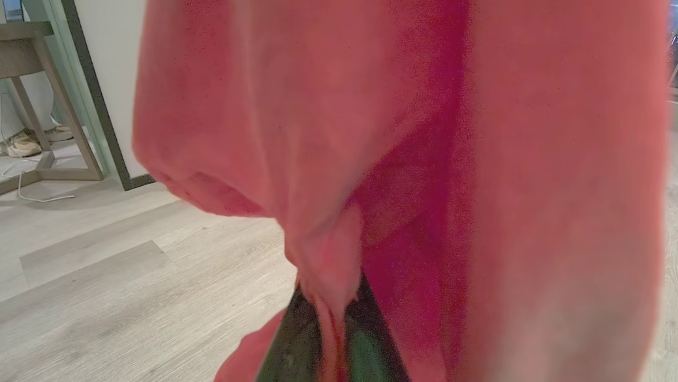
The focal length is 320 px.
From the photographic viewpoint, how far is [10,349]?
0.650m

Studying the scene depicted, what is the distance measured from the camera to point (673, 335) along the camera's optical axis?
0.780 m

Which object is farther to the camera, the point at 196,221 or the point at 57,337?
the point at 196,221

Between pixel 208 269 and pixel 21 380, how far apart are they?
43.7 centimetres

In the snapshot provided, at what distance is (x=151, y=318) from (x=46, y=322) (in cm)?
24.7

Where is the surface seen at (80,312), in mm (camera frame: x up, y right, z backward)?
(-294, -627, -750)

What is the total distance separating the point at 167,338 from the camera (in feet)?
2.289

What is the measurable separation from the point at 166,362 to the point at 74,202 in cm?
93.7

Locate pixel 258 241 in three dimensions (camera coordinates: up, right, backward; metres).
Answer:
(-0.165, -0.257, -1.026)

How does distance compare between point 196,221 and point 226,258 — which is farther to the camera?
point 196,221

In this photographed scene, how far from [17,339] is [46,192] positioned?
2.748ft

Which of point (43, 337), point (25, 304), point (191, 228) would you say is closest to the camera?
point (43, 337)

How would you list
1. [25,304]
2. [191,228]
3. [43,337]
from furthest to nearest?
[191,228]
[25,304]
[43,337]

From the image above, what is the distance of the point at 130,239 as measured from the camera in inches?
40.11

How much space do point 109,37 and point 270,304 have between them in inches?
40.01

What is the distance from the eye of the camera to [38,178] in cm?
141.7

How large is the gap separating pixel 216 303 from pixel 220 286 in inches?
2.33

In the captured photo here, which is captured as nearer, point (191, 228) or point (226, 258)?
point (226, 258)

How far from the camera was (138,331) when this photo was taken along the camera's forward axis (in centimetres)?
71.1

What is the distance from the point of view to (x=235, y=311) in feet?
2.533

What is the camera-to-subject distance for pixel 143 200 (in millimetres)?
1246

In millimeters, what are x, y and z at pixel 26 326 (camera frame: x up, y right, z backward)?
(-315, -728, -704)

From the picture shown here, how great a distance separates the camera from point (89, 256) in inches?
36.83
